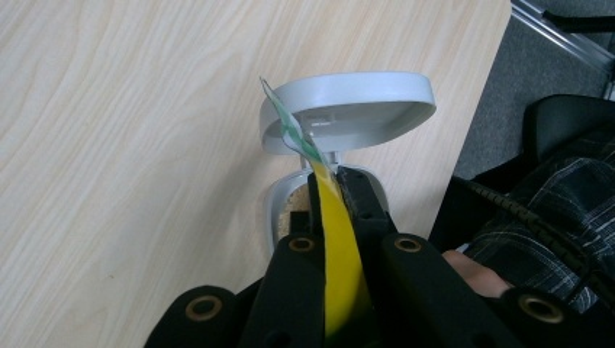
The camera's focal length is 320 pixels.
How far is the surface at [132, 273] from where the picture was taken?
Approximately 253 millimeters.

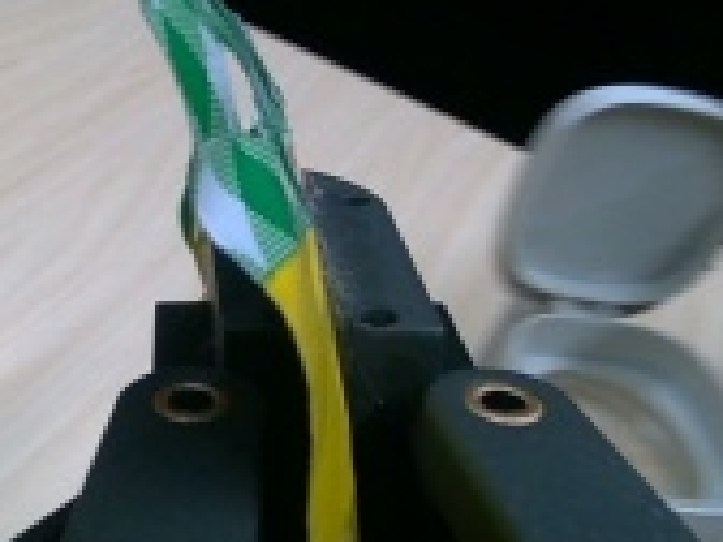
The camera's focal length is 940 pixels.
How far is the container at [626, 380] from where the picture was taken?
Approximately 336 millimeters.

